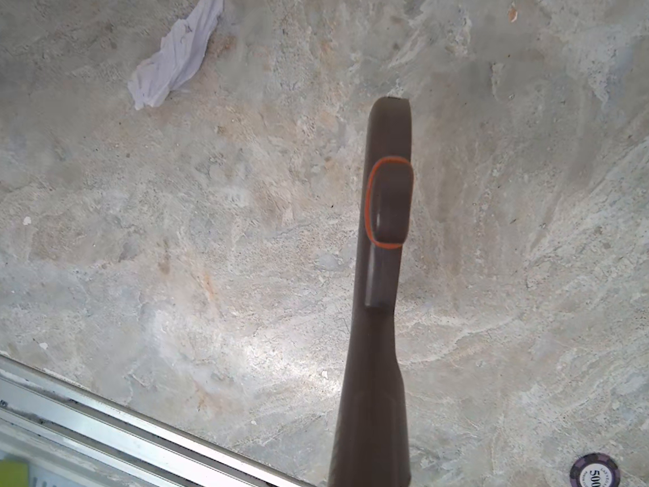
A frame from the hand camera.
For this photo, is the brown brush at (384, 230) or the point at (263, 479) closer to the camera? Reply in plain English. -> Between the brown brush at (384, 230) and the point at (263, 479), the one more in the foreground is the brown brush at (384, 230).
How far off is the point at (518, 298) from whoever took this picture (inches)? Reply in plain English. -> From the viewpoint of this photo, the point at (518, 298) is 11.9 inches away.
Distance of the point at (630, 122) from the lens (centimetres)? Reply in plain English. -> Along the camera's viewing axis, the point at (630, 122) is 28.7 centimetres out.
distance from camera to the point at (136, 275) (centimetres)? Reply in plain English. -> The camera sees the point at (136, 275) at a depth of 36.3 centimetres.
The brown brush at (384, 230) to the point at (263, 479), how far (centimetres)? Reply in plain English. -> The 3D distance between the brown brush at (384, 230) and the point at (263, 479) comes to 31.0 centimetres.
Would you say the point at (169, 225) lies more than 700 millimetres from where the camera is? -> No.
